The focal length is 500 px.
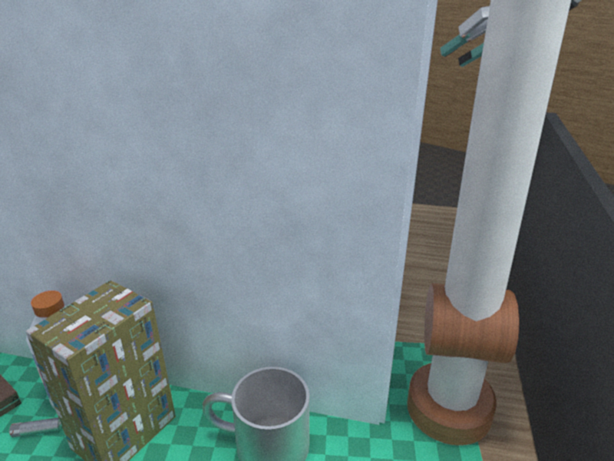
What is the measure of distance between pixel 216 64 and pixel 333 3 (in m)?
0.10

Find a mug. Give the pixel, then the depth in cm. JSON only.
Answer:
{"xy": [266, 407], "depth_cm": 56.8}

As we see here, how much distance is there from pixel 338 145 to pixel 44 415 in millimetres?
466

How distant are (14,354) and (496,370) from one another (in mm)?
627

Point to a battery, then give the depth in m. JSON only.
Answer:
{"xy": [35, 427], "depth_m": 0.553}

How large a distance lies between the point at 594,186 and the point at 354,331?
381mm

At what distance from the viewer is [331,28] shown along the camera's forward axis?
365 mm

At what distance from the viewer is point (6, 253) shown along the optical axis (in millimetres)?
565

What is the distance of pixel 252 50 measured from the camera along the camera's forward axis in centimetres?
38.6

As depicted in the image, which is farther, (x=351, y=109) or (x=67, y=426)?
(x=67, y=426)

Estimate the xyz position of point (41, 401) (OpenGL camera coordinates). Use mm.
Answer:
(-316, -203, -598)

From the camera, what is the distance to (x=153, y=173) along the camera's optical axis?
0.47m

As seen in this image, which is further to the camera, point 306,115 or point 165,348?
point 165,348

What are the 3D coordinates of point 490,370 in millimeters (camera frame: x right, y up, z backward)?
(233, -178, -641)

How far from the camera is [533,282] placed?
0.85m

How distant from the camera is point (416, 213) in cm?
98.7

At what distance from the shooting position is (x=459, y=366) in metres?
0.51

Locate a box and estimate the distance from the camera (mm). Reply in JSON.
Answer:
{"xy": [105, 373], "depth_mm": 466}

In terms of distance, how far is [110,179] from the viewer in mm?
479

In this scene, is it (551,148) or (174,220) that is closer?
(174,220)
